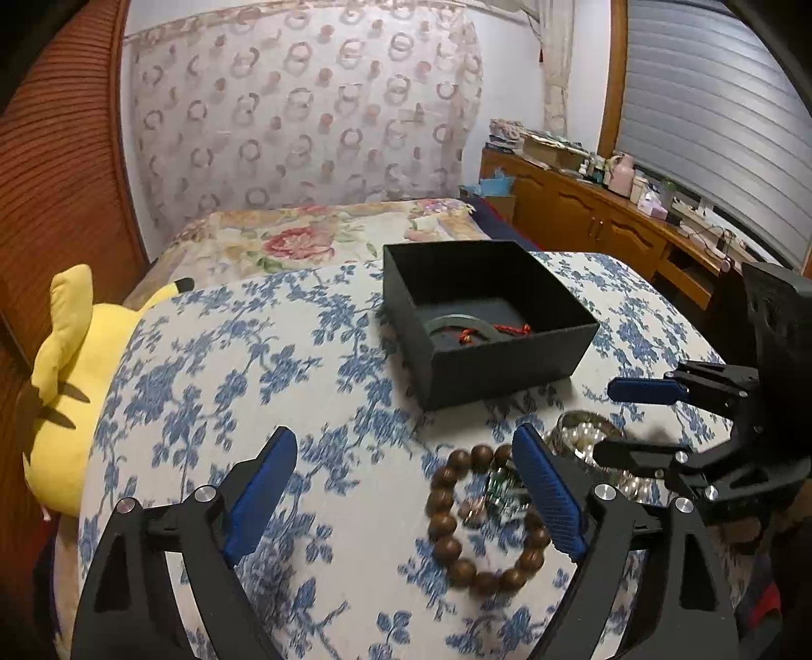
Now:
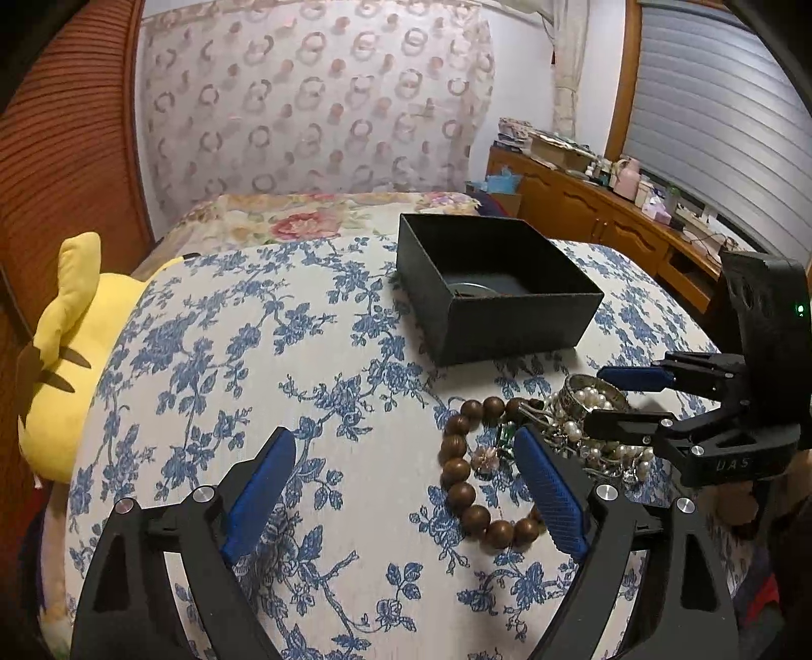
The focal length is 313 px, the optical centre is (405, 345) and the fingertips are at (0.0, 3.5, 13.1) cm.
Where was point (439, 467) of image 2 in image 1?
[426, 519]
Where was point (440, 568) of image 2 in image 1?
[428, 616]
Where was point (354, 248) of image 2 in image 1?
[340, 278]
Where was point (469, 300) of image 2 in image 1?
[453, 350]
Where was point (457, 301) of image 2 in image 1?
[439, 353]
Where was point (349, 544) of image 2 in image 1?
[340, 595]
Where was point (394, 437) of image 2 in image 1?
[382, 490]
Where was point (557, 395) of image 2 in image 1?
[550, 435]
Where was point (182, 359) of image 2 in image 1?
[173, 409]
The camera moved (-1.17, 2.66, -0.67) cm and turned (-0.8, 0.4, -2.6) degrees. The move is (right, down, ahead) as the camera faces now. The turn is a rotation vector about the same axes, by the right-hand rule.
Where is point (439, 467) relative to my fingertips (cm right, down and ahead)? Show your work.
Match in image 1: (426, 519)
Lens distortion: too large to triangulate
Depth: about 15.6 cm
Right of the camera: about 1.8 cm
Down from the camera: about 6.4 cm
Offset = (right, down, depth) - fingertips = (1.8, 6.4, 15.6) - (0.0, 3.5, 13.1) = (1.8, 2.9, 2.5) cm
Between the fingers? no
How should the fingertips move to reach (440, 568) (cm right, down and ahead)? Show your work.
Match in image 1: (428, 616)
Lens distortion: too large to triangulate
Depth: about 11.7 cm
Right of the camera: about 1.6 cm
Down from the camera: about 10.3 cm
Offset = (right, down, depth) - fingertips = (1.6, 10.3, 11.7) - (0.0, 3.5, 13.1) = (1.6, 6.8, -1.4) cm
Between the fingers? no
